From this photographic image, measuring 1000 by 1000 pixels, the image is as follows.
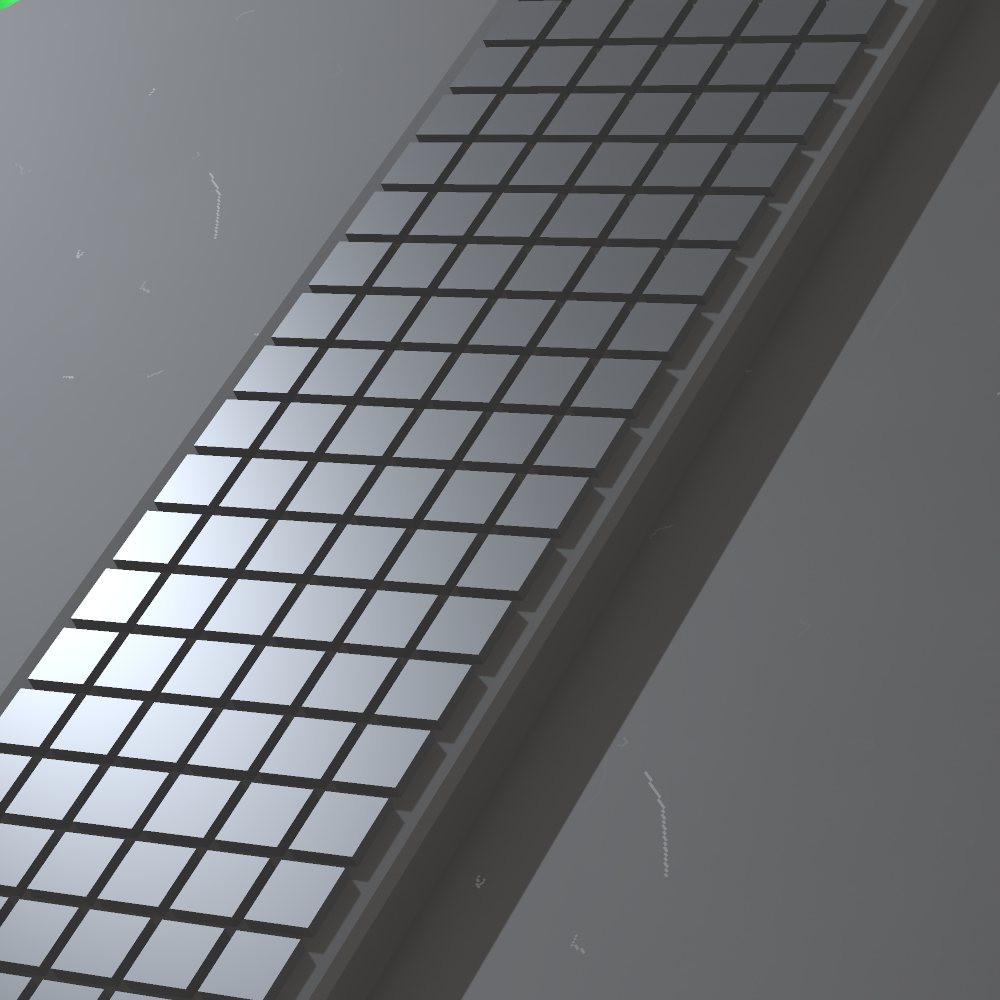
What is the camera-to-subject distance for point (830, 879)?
30.23 inches

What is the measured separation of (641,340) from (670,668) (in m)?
0.093

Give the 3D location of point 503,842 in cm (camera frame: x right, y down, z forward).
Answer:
(0.1, 7.0, 81.0)

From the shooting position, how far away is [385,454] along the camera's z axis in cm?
89.7

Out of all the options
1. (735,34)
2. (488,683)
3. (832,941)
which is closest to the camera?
(832,941)

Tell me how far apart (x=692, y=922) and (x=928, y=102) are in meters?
0.259

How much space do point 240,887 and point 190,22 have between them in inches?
14.82

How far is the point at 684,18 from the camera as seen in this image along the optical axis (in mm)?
991

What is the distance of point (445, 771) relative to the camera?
81.1 centimetres

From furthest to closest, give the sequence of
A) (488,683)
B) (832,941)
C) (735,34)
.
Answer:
(735,34) → (488,683) → (832,941)

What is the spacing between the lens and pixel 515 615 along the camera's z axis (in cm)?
84.0

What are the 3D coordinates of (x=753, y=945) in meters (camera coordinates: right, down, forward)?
(0.048, 0.085, 0.762)

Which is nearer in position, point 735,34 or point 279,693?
point 279,693

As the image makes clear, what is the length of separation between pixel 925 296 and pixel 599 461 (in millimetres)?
88

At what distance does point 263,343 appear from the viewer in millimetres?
953

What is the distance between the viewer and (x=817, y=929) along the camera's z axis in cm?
75.9

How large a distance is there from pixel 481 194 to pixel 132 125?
156mm

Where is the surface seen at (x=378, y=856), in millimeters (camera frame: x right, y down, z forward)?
(-24, 71, 799)

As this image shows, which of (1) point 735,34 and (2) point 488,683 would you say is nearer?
(2) point 488,683

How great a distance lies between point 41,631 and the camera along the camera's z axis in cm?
92.3

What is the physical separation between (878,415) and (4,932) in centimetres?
21.9

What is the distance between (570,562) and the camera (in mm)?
847
